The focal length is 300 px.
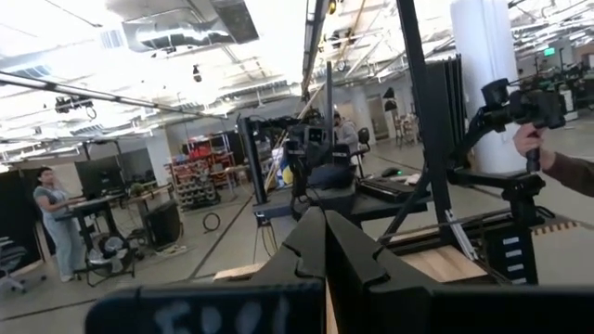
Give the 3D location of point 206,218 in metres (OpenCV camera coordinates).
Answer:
(-1.466, 0.767, 4.726)

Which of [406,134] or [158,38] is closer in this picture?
[158,38]

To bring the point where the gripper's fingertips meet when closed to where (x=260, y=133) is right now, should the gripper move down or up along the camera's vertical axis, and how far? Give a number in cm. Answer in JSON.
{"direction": "up", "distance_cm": 18.3}

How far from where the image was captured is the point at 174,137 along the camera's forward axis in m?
5.01

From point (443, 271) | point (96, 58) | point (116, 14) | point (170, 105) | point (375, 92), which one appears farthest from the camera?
point (170, 105)

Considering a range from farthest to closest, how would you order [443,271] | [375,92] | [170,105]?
1. [170,105]
2. [375,92]
3. [443,271]

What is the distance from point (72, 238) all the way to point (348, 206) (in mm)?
4229

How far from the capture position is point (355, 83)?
4.63m

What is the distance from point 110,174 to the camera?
436.7cm

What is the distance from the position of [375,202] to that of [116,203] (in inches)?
166.76

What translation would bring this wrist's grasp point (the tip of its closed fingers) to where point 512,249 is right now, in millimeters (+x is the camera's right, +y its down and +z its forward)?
(616, 214, 764)

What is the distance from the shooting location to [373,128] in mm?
4562

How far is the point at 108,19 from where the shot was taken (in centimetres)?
341.7

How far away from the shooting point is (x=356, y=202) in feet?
4.28

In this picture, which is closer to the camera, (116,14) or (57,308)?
(57,308)

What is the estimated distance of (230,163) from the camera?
5.11 metres

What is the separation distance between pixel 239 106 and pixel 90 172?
2.42m

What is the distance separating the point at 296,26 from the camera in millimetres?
4207

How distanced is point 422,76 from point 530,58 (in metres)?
5.08

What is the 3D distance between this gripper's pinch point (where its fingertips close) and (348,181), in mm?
1269

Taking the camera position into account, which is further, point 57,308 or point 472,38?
point 472,38

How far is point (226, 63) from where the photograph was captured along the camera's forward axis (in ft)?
16.17

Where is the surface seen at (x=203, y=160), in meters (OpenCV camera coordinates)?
(-1.603, -0.148, 5.019)

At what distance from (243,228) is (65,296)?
6.885 feet

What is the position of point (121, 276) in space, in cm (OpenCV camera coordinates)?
(-211.2, 125.8, 352.1)

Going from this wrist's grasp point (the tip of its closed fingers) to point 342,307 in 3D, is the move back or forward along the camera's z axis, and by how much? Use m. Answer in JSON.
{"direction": "back", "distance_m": 0.029}

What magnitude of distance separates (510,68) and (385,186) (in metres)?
3.29
